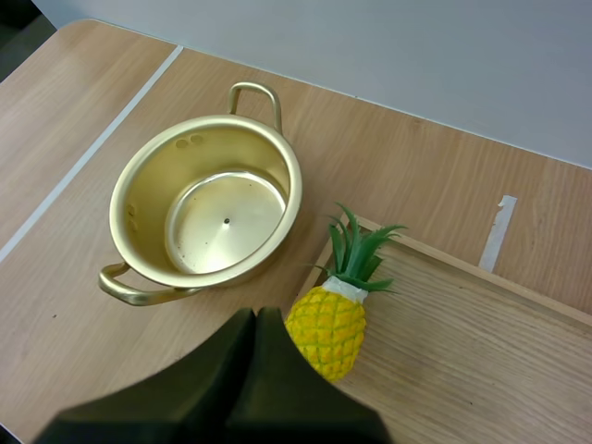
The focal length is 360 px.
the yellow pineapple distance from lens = 24.3 centimetres
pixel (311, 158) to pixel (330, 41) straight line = 11.9 centimetres
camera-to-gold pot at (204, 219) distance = 36.6 centimetres
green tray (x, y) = no green tray visible
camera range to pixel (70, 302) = 34.8 centimetres
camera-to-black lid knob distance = not in frame
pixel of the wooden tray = (481, 362)
